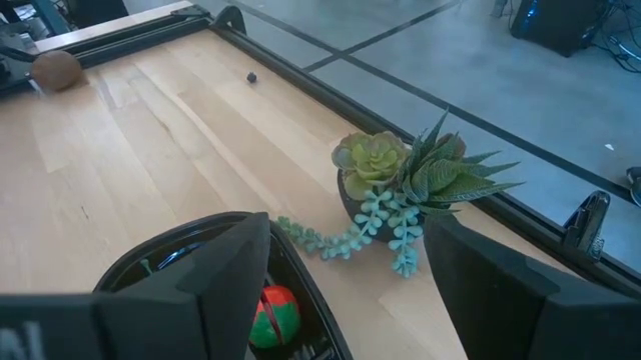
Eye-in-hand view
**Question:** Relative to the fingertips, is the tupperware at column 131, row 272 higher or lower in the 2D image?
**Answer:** The tupperware at column 131, row 272 is lower in the 2D image.

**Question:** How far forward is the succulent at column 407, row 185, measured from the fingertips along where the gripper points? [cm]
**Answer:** 12.9 cm along the approach axis.

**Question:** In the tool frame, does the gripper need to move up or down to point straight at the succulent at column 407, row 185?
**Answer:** In the gripper's own frame, pointing straight at the succulent at column 407, row 185 requires the gripper to move down.

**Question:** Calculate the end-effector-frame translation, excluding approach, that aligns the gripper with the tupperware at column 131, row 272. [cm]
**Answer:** The move is 15.7 cm to the left and 10.2 cm down.

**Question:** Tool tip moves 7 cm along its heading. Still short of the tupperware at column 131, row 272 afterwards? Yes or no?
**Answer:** yes

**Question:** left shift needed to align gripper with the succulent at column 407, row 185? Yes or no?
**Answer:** no

